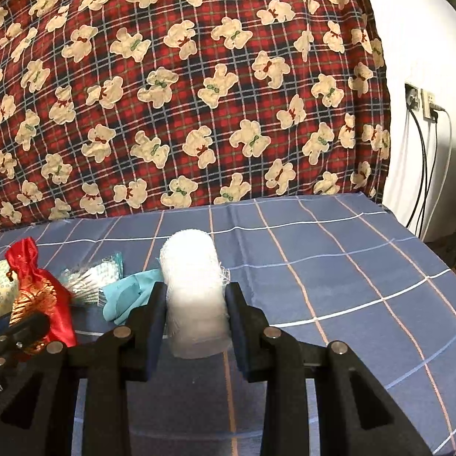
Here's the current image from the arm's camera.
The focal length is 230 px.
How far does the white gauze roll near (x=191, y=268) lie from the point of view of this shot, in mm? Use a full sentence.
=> The white gauze roll near (x=191, y=268) lies at roughly 122 millimeters from the camera.
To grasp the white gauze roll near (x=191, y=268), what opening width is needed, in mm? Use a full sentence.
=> Side to side, the width of the white gauze roll near (x=191, y=268) is about 29 millimeters.
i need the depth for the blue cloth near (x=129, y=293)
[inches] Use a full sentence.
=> From the viewpoint of this photo, the blue cloth near (x=129, y=293) is 8.0 inches away.
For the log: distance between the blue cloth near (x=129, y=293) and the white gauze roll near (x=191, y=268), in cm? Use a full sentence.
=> The blue cloth near (x=129, y=293) and the white gauze roll near (x=191, y=268) are 10.9 centimeters apart.
